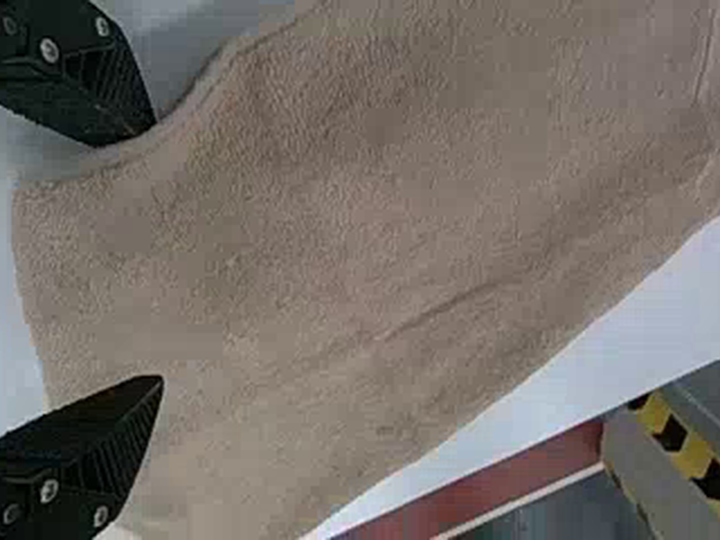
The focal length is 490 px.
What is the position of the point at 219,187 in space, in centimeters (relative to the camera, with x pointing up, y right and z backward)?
(3.4, -5.8, -20.0)

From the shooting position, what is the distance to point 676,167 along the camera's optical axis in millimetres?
263

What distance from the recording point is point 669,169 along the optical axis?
263 mm

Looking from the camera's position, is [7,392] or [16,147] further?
[7,392]

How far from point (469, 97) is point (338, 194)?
0.070 meters

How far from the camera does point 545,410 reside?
388 millimetres

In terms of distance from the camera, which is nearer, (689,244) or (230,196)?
(230,196)

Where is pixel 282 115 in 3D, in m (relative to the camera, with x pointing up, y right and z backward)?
(0.061, -0.031, -0.191)

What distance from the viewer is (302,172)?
0.206 meters

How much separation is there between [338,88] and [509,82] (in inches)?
3.02

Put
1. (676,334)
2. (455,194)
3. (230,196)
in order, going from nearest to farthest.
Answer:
(230,196)
(455,194)
(676,334)

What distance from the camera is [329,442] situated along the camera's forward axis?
1.049 feet

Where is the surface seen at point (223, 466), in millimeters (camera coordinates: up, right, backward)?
(-123, -85, -303)

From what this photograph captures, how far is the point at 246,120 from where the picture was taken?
0.617 feet

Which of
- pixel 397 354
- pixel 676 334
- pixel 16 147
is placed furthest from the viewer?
pixel 676 334

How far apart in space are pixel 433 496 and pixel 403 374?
2208 millimetres

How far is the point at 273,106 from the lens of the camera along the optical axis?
0.618 feet

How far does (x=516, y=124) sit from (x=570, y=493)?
3.074 m

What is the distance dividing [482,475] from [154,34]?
2.447 meters

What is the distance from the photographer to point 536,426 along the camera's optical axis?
39.8 centimetres

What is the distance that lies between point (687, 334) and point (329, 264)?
31.1 centimetres

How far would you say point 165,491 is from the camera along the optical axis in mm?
296
